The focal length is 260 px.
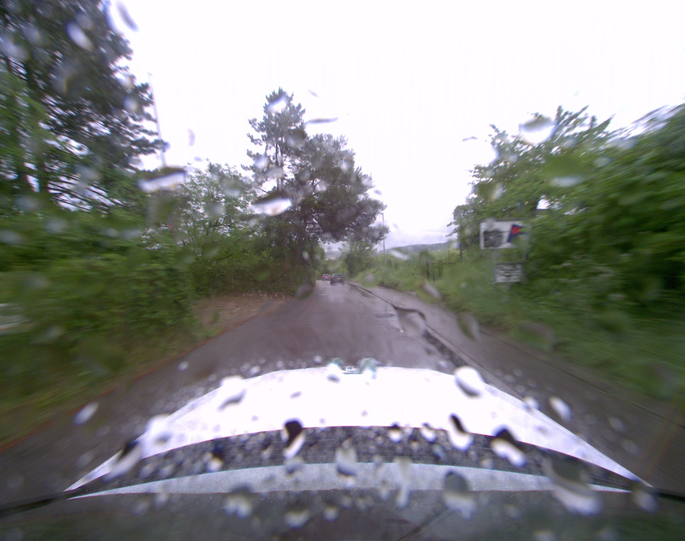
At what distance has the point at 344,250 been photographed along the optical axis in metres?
45.9

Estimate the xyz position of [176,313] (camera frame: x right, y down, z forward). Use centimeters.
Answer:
(-332, 85, 532)

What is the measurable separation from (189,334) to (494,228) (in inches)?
288

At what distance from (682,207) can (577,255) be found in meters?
1.77

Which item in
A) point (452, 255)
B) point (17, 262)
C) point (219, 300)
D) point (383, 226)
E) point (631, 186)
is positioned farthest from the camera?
point (383, 226)

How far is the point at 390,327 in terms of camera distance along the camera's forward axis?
687cm

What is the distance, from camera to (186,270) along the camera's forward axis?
5.80m

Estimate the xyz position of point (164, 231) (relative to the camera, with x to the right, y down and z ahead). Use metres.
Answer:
(-3.99, -0.86, 5.96)

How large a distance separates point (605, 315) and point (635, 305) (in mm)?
534

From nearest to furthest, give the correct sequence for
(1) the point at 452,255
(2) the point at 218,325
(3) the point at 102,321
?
(3) the point at 102,321 → (2) the point at 218,325 → (1) the point at 452,255

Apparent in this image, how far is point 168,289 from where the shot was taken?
18.1 ft

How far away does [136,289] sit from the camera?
451cm

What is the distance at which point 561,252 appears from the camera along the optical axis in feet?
17.7

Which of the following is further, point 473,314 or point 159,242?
point 473,314

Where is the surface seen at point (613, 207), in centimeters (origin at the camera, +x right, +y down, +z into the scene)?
(428, -98, 399)

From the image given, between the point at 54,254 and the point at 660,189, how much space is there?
9.79 metres

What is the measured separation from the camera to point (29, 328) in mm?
3258

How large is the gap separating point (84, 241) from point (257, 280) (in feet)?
34.9

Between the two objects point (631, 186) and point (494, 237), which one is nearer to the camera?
point (631, 186)

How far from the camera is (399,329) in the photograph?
21.8ft

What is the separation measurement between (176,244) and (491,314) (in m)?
7.01

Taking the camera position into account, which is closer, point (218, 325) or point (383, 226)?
point (218, 325)

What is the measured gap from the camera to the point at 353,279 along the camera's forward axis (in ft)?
133
